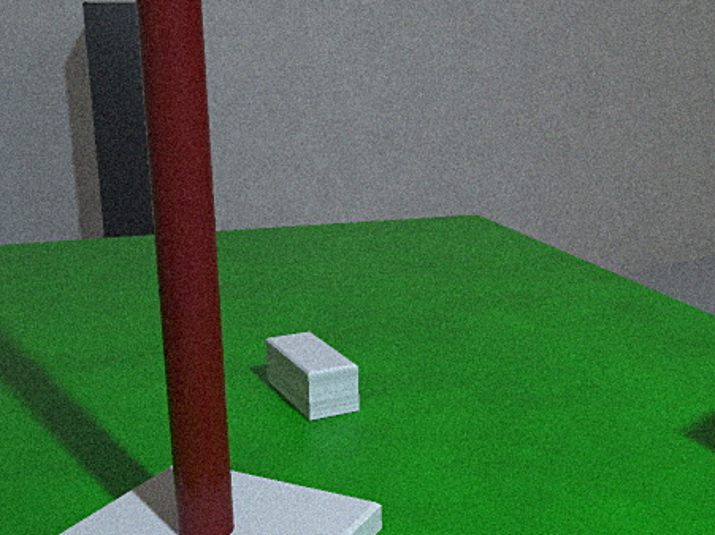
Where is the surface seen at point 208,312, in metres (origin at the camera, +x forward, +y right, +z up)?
(0.337, -0.055, -0.017)

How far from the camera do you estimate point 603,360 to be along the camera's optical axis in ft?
1.960

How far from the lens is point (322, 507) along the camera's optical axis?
1.248ft

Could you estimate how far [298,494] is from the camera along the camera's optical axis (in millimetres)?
392

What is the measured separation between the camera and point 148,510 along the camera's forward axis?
38.3 centimetres

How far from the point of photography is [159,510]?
38.3 centimetres

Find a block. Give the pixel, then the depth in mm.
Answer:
(313, 375), 503 mm

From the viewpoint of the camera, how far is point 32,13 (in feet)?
8.427

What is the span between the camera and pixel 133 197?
221.2 cm

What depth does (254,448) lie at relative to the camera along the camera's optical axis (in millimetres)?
476
